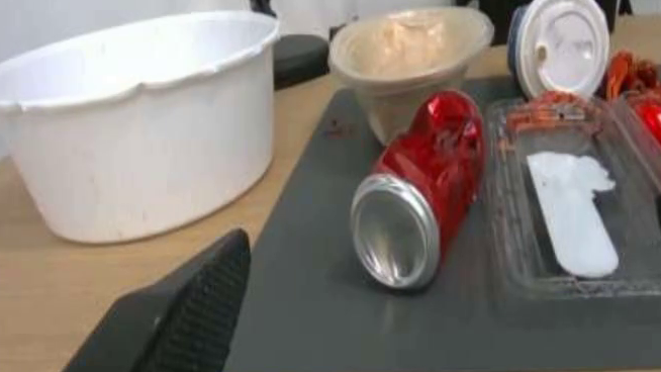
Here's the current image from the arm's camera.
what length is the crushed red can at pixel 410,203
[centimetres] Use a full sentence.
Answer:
At full length, the crushed red can at pixel 410,203 measures close to 13.8 centimetres.
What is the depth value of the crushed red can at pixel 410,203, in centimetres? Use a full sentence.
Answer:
The crushed red can at pixel 410,203 is at a depth of 26.6 centimetres.
